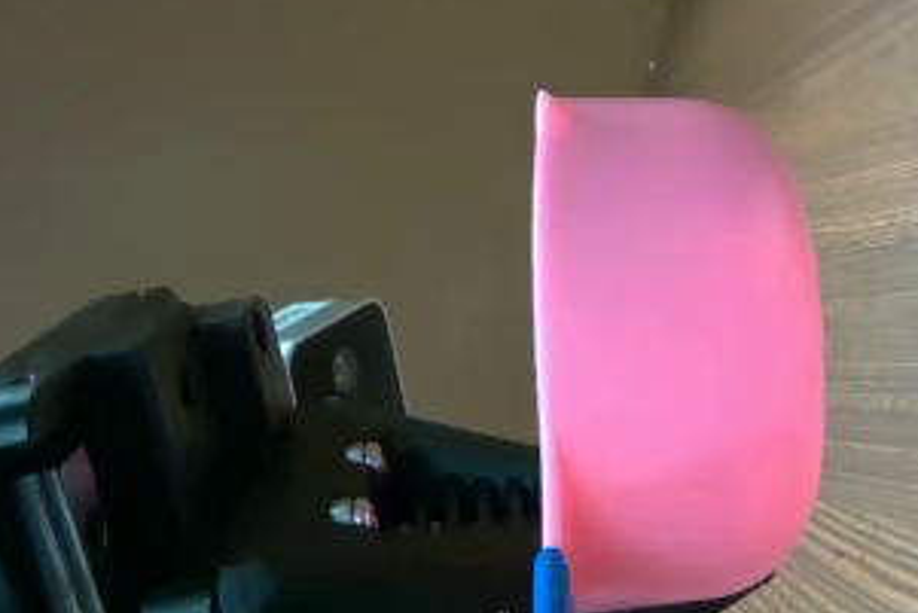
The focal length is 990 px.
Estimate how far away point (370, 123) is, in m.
0.82
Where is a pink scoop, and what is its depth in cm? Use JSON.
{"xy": [681, 349], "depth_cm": 10.4}
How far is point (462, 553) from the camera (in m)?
0.13
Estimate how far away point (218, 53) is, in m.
0.79
